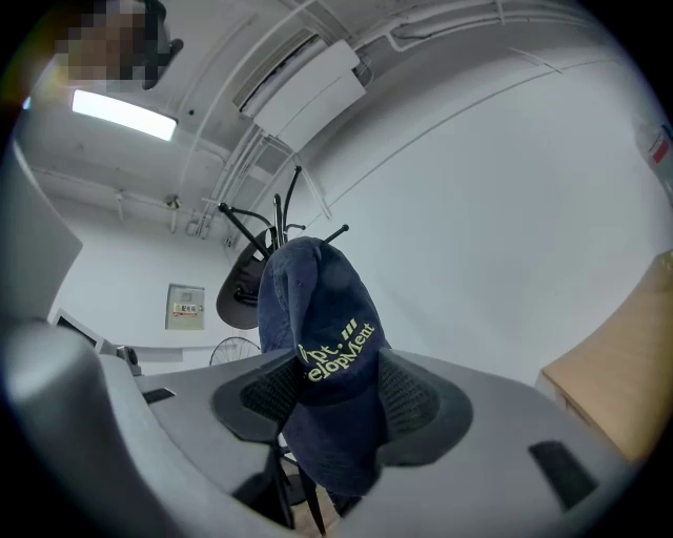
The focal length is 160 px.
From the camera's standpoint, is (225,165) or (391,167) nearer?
(391,167)

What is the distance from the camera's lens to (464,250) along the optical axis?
2.068 ft

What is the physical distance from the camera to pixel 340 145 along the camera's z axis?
138.8cm

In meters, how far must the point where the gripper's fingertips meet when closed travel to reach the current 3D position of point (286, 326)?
0.03

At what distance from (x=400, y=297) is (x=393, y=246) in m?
0.28

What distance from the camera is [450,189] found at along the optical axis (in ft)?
2.37

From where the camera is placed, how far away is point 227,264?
212.4cm

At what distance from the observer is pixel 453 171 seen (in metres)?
0.72

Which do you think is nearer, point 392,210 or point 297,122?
point 392,210

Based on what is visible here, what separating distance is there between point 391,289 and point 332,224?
0.65 metres

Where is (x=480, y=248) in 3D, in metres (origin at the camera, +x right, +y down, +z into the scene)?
(0.647, -0.089, 0.588)

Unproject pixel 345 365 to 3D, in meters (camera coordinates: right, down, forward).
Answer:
(0.004, 0.061, 0.091)

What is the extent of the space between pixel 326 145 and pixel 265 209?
1.09 metres

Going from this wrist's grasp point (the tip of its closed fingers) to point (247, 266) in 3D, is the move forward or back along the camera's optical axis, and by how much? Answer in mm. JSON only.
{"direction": "forward", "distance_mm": 315}

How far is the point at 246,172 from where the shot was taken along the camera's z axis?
1586 mm

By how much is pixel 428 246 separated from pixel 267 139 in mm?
1880

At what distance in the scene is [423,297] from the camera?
2.273 ft

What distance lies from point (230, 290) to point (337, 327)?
1.223 feet

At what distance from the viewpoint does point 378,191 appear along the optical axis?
99.8 centimetres

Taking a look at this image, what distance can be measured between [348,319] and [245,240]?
2526 mm

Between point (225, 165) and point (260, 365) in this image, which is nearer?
point (260, 365)

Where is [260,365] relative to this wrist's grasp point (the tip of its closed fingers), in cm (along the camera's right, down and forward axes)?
(-3.4, -0.2, -3.6)

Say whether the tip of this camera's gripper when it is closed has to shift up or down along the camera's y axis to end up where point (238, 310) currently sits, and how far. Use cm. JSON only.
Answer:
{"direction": "down", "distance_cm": 5.3}

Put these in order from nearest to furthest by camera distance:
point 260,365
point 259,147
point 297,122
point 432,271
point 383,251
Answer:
point 260,365, point 432,271, point 383,251, point 297,122, point 259,147

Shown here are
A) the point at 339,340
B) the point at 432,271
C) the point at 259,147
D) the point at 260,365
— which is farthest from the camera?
the point at 259,147

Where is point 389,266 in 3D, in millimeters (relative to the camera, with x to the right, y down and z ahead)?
(273, -8, 833)

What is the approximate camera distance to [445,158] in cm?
76.5
